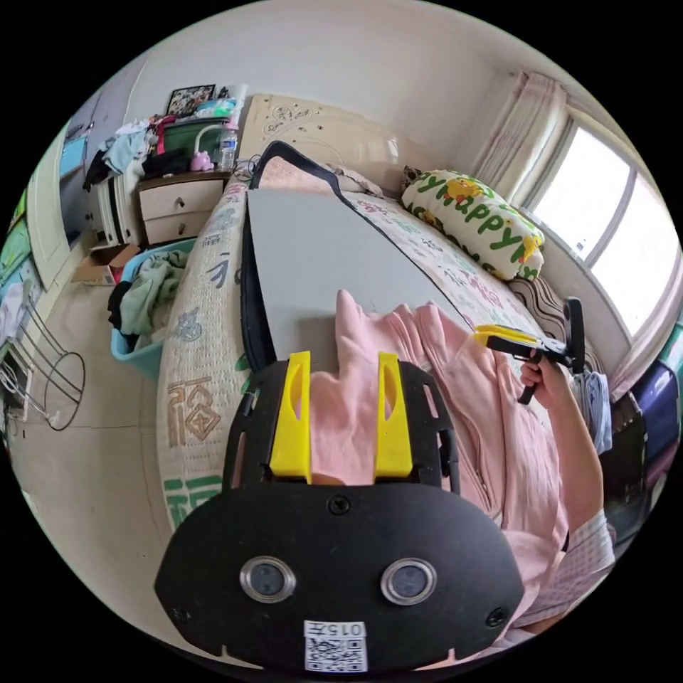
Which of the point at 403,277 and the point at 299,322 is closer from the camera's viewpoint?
the point at 299,322

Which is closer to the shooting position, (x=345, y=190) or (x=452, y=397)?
(x=452, y=397)

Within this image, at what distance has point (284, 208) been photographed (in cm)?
63.3

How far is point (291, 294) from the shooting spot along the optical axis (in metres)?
0.351

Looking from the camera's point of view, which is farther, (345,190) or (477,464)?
(345,190)

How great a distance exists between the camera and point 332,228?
2.034 ft

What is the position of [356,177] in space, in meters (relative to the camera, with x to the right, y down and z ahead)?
(0.081, -1.233, 1.144)

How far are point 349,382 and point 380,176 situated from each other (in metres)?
2.050

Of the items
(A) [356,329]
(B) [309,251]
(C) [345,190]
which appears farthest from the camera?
(C) [345,190]

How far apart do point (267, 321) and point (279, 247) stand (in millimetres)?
253

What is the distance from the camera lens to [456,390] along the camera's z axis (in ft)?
1.047

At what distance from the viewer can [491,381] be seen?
1.203 ft

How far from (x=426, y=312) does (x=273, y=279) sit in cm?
30.2

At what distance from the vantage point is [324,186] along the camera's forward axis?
1001mm

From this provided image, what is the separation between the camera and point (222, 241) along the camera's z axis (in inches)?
16.95

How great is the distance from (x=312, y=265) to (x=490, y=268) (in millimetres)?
1350

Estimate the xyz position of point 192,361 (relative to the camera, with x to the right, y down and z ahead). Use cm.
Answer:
(-22.9, 2.1, 24.6)

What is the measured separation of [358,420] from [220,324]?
10.30 inches

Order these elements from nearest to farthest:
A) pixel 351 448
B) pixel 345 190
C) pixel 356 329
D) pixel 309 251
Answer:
1. pixel 351 448
2. pixel 356 329
3. pixel 309 251
4. pixel 345 190

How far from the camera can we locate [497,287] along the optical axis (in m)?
0.979

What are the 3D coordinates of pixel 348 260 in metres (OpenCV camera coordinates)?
(0.009, -0.231, 0.502)

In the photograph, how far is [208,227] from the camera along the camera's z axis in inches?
18.74

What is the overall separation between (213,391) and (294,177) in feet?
4.030
